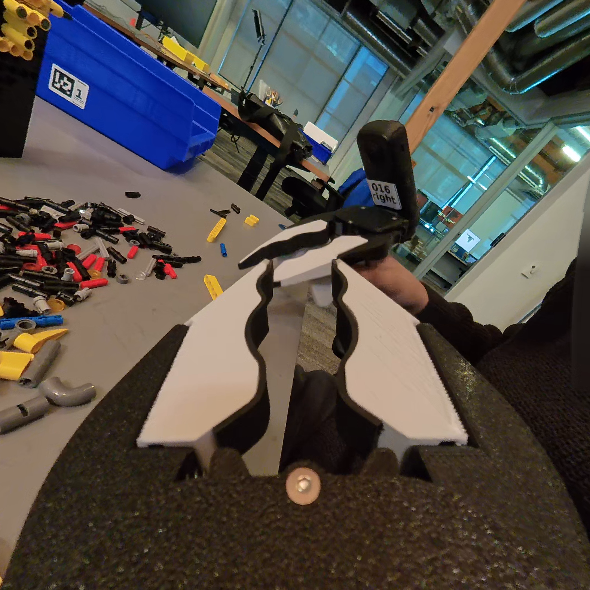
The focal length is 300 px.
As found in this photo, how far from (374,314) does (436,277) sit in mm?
5330

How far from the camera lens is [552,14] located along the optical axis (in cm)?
209.3

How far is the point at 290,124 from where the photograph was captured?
159.1 centimetres

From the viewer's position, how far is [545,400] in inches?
7.69

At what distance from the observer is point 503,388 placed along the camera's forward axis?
0.743ft

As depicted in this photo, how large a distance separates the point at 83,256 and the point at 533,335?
36.6 centimetres

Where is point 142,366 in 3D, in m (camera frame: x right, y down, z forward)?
(-0.040, 0.019, 0.081)

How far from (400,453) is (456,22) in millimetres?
4736

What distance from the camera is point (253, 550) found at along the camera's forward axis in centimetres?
4.5

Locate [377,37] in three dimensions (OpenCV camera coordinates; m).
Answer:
(1.344, -4.156, 4.794)

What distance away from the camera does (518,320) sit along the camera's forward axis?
8.698ft

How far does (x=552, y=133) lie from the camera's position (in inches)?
118.49

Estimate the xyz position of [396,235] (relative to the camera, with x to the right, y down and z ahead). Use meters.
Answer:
(0.094, -0.055, 0.273)

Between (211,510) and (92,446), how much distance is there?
3.1cm

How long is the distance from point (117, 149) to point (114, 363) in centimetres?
35.0

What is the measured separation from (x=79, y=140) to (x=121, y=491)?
429 mm

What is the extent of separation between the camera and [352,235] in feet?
0.963

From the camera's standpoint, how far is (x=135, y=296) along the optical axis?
0.711 ft
